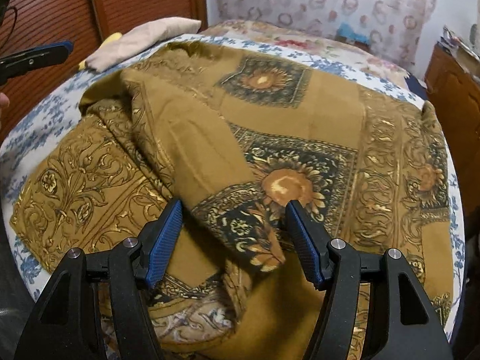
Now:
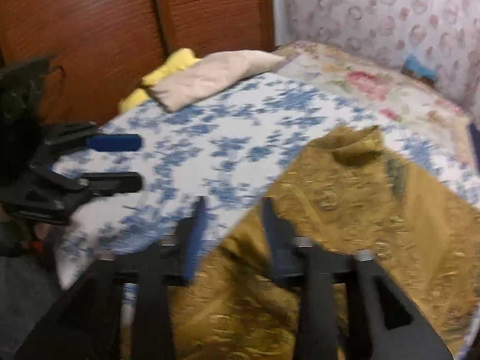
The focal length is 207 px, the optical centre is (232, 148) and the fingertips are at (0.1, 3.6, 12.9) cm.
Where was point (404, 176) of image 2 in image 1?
[306, 75]
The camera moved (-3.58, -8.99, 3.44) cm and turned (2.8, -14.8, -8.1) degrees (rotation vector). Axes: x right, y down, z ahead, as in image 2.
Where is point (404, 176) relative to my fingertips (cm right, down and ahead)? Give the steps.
Match in image 1: (306, 75)
Lens distortion: too large to triangulate
Estimated depth: about 17.1 cm
Right of the camera: about 19.4 cm
Down from the camera: about 3.2 cm
Offset = (right, down, depth) - fingertips = (19.4, 3.2, 17.1) - (0.1, 3.6, 12.9) = (19.3, -0.4, 4.2) cm
Would closing now pinch that exact spot? no
